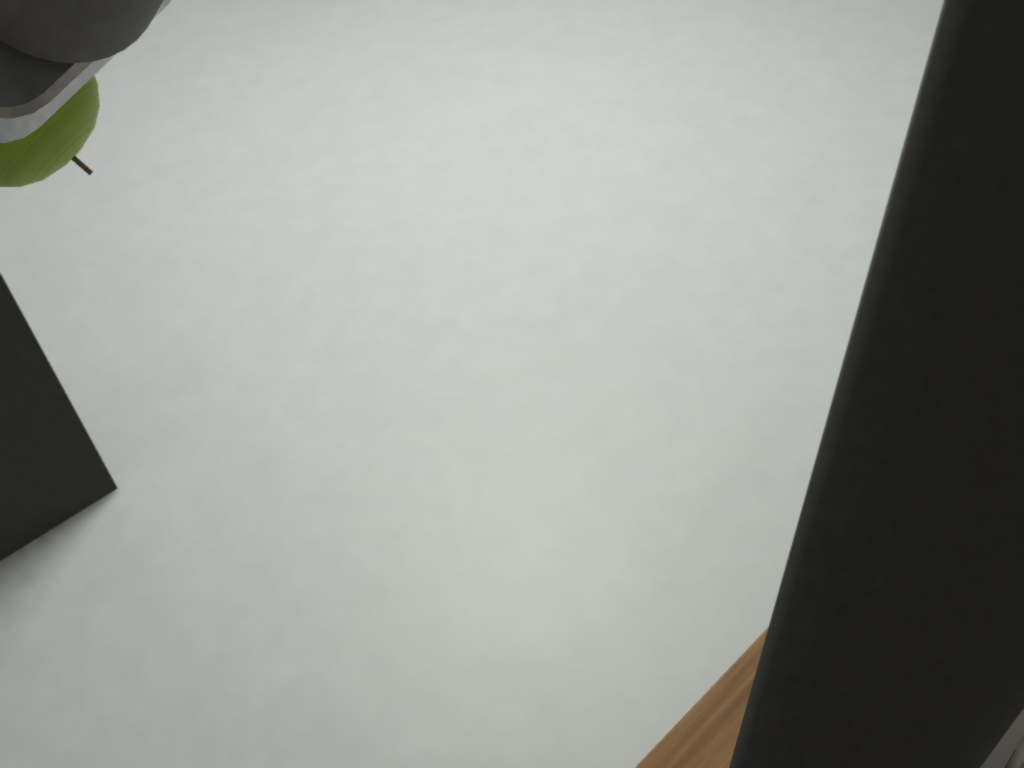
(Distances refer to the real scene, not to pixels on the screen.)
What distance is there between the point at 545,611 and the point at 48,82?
1.129 metres

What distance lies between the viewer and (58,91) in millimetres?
290

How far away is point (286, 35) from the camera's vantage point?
257.1cm

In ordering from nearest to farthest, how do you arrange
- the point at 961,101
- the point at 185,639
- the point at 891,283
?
the point at 961,101, the point at 891,283, the point at 185,639

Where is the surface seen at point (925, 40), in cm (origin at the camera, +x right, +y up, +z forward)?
(104.2, 86.5, 241.0)

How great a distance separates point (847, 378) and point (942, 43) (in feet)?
0.214

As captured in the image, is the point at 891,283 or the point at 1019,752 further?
the point at 1019,752

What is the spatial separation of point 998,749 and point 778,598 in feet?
1.228

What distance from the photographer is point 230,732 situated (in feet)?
4.004

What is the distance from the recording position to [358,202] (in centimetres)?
202.0

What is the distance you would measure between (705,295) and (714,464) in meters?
0.403

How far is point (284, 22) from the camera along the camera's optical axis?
2626mm

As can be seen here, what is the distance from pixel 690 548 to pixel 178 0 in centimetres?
226.9

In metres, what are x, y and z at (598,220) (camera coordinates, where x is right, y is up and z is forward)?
(0.176, 0.332, 1.942)

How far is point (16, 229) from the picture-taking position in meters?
2.001

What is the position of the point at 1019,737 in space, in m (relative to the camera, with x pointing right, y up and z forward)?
(0.280, -0.195, 0.528)

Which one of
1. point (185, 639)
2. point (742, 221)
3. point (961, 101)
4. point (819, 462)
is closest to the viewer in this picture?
point (961, 101)

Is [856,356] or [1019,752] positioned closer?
[856,356]

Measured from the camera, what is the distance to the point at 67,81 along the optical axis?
291 mm

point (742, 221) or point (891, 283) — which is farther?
point (742, 221)

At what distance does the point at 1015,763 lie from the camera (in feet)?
1.545

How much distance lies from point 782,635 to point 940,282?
0.119 m

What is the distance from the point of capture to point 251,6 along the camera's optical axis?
270.4 centimetres
